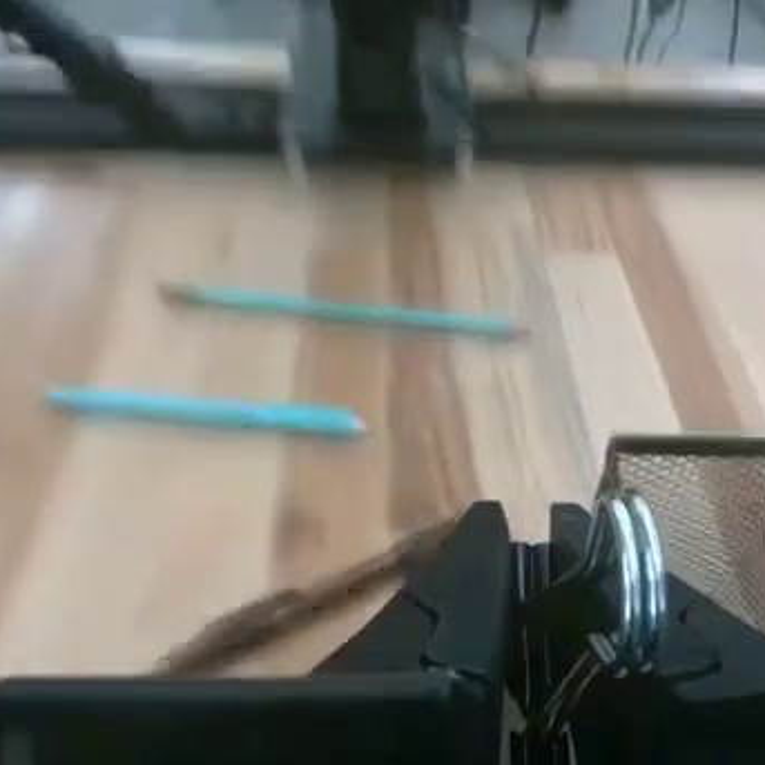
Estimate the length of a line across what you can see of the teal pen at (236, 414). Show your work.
True span ≈ 13.9 cm
Opposite edges: (47, 400), (363, 424)
Apparent span = √((363 − 47)² + (424 − 400)²) = 317 px
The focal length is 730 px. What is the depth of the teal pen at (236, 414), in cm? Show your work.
Depth = focal length × true span ÷ apparent span = 730 × 13.9 ÷ 317 = 32.0 cm
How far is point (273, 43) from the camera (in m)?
0.60
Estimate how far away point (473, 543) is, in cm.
8.9
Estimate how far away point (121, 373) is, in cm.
33.0
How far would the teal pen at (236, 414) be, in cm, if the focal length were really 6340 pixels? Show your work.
Depth = focal length × true span ÷ apparent span = 6340 × 13.9 ÷ 317 = 278.0 cm
